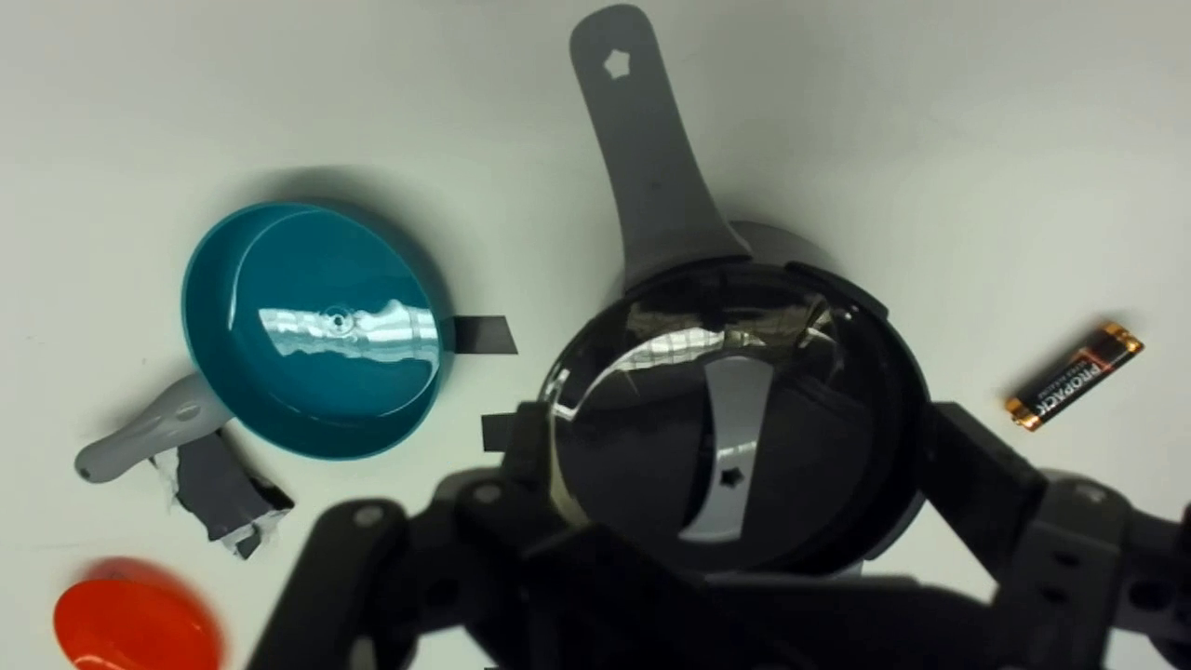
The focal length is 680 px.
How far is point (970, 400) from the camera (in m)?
0.278
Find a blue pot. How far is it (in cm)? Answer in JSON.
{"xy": [326, 371], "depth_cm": 31.4}
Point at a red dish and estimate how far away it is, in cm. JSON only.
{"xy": [135, 623], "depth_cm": 37.9}
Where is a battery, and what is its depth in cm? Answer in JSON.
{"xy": [1076, 377], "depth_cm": 25.6}
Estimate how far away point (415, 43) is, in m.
0.257
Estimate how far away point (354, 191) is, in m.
0.282
